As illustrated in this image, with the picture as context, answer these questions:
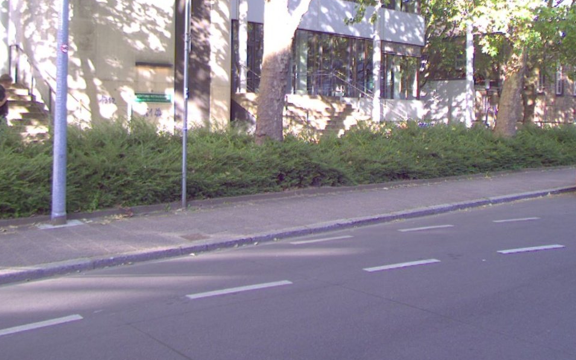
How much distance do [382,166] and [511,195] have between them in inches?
103

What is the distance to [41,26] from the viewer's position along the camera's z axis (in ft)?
52.4

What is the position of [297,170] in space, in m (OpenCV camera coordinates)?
(0.17, -0.17, 11.13)

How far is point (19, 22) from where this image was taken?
16.3m

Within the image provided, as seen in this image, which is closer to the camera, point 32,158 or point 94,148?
point 32,158

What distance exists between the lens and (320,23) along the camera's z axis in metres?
28.8

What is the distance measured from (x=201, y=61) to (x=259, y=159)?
29.4 feet

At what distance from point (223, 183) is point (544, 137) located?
1380 centimetres

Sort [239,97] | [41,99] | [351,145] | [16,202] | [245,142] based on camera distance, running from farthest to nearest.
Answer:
[239,97]
[41,99]
[351,145]
[245,142]
[16,202]

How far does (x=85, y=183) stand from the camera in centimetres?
887

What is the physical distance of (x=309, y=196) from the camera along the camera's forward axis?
10.9 m

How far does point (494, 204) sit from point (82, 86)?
1116 centimetres

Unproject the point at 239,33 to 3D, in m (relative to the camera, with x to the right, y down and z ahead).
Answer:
(-1.74, -5.04, 21.04)

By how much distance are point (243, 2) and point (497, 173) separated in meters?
10.6

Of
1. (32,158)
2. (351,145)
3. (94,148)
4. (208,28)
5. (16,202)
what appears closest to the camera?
(16,202)

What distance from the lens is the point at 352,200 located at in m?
10.7

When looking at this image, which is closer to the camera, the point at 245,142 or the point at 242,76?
the point at 245,142

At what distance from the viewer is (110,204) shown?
8745 mm

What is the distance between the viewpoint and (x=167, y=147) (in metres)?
10.1

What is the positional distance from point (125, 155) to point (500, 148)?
1059 cm

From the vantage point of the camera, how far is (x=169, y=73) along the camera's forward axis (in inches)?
711

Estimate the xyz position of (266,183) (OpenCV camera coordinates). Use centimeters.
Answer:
(-38, 4, 1073)

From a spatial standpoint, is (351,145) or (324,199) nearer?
(324,199)
